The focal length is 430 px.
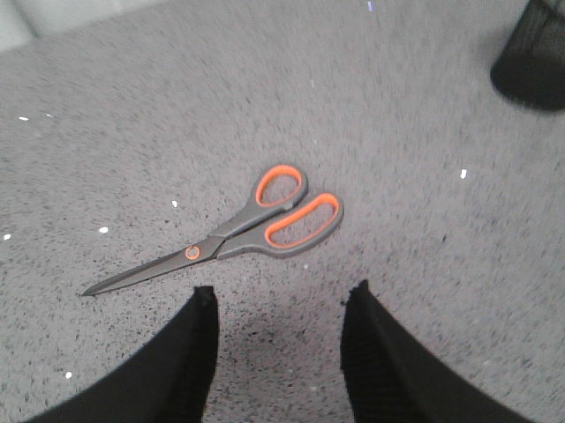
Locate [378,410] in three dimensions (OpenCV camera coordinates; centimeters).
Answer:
(1.8, 4.2, 8.4)

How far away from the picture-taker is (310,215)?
34.3 centimetres

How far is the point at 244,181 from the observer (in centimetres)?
36.1

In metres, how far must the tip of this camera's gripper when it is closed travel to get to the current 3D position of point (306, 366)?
0.19

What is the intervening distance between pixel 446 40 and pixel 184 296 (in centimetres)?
35.0

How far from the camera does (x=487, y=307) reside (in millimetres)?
303

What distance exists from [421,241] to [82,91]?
1.091ft

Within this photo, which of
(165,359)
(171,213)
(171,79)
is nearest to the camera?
(165,359)

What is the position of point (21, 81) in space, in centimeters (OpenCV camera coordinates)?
(-25.0, -10.8, 42.0)

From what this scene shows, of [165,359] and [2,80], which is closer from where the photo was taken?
[165,359]

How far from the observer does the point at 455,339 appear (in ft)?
0.96

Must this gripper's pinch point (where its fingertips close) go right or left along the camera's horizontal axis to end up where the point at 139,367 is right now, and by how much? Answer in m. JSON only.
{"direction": "left", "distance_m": 0.024}

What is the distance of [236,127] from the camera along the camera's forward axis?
1.273 ft

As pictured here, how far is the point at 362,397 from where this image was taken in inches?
3.78

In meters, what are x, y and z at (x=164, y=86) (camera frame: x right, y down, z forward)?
(-0.112, -0.102, 0.414)

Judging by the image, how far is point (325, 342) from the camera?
0.29 m

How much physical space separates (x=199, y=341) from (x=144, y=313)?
0.24 metres

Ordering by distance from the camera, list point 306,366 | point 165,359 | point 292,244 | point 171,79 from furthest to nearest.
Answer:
point 171,79 → point 292,244 → point 306,366 → point 165,359

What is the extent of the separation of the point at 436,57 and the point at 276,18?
0.551ft

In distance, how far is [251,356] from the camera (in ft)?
0.96

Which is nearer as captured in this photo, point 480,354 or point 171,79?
point 480,354

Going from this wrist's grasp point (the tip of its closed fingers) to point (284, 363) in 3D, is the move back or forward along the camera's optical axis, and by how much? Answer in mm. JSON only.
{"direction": "forward", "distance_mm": 172}

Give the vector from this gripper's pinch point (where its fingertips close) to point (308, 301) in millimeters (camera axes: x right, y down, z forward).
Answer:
(18, 44, 193)

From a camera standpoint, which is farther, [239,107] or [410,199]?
[239,107]

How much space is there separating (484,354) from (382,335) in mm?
242

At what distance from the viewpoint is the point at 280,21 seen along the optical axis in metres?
0.46

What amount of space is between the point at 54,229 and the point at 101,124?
104mm
